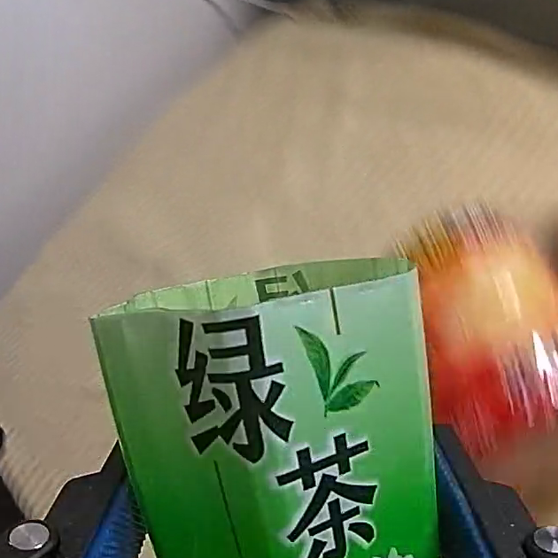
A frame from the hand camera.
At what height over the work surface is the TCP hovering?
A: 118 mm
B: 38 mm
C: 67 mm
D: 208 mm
A
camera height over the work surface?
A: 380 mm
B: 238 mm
B
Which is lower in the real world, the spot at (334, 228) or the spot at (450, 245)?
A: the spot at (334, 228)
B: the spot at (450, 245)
A
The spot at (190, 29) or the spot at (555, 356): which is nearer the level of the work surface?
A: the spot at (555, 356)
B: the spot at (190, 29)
B
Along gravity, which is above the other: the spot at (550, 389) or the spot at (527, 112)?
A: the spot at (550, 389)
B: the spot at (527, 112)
A
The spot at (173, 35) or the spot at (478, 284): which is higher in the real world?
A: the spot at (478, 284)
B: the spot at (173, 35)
A
